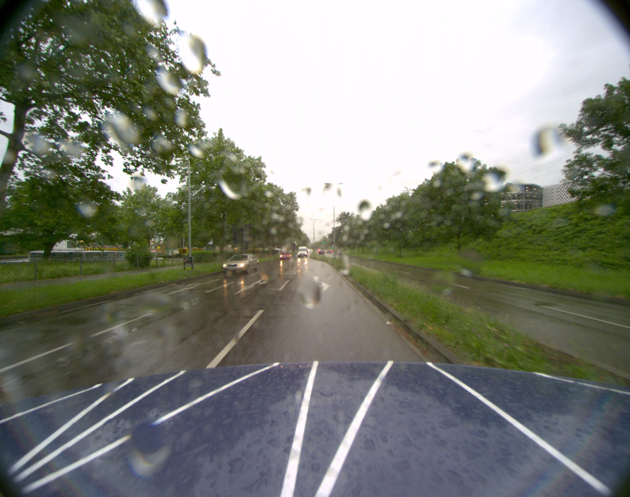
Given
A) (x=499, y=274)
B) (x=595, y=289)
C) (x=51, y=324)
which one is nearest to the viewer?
(x=51, y=324)

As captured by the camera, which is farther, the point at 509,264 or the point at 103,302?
the point at 509,264

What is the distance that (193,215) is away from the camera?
20.6 m

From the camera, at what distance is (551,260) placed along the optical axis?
1523 cm

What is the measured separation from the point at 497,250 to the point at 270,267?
75.8 ft

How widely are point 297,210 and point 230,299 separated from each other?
40.2 meters

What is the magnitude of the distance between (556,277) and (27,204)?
82.0 feet

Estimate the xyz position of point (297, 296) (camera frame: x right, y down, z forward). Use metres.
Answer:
(-0.68, 1.67, 8.02)

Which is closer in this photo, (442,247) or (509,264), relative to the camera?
(509,264)

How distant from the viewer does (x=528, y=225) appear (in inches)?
905

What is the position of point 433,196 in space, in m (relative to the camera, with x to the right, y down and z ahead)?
(11.19, -5.16, 21.14)

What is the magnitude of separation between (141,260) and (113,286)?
1474 cm

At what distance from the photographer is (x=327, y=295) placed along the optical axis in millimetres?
8135

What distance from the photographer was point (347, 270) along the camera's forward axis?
13.2m

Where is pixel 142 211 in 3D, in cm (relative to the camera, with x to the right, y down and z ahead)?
(-2969, -674, 3774)

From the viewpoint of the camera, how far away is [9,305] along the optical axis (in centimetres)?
660

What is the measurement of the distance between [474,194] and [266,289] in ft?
64.7

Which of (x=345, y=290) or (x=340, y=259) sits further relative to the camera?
(x=340, y=259)

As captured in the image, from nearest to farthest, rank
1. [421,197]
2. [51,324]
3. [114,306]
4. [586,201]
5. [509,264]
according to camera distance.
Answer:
[51,324] < [114,306] < [586,201] < [509,264] < [421,197]

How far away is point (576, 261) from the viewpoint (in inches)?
555

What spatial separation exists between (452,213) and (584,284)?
13410mm

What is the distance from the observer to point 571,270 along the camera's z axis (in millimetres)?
13157

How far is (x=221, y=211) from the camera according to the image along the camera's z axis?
21928 mm
